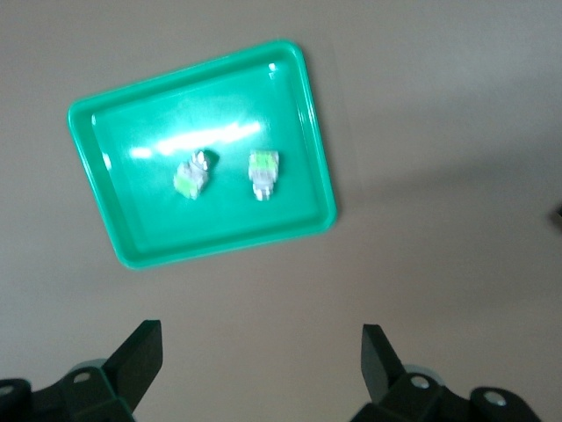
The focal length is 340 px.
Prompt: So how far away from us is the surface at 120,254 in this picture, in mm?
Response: 515 millimeters, roughly.

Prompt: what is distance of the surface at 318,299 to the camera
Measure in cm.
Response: Estimated at 52.5 centimeters.

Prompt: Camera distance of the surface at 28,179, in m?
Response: That's 0.521 meters.

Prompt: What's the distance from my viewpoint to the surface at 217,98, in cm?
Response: I'd say 46.4 centimeters.

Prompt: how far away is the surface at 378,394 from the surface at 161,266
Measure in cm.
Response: Estimated: 47.4 centimeters.

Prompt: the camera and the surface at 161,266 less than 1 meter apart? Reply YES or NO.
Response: YES

